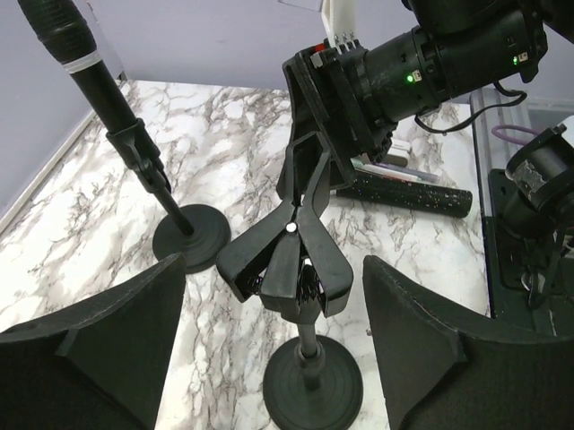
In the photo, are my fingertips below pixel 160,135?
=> Yes.
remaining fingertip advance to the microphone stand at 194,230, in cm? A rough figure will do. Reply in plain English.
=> Ignoring sideways offset, the microphone stand at 194,230 is ahead of the fingertips along the tool axis by 23 centimeters.
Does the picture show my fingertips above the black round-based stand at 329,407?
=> Yes.
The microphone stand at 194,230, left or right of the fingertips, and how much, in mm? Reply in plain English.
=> The side-to-side move that centers the gripper on the microphone stand at 194,230 is 129 millimeters left.
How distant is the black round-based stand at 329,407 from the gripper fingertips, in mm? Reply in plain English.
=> Right now, the black round-based stand at 329,407 is 283 millimeters from the gripper tips.
